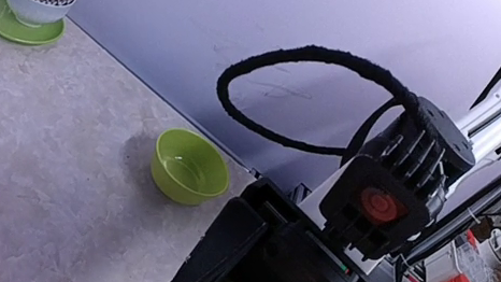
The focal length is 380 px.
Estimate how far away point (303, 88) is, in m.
0.658
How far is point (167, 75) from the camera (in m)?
0.720
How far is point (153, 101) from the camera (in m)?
0.621
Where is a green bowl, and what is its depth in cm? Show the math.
Pixel: (188, 167)
Edge pixels: (168, 129), (204, 201)
Apparent span = sqrt((204 - 168)^2 + (201 - 129)^2) = 80 px
Physical span: about 11.1 cm
Distance from the camera = focal length * physical span / apparent span = 380 * 11.1 / 80 = 52.7 cm
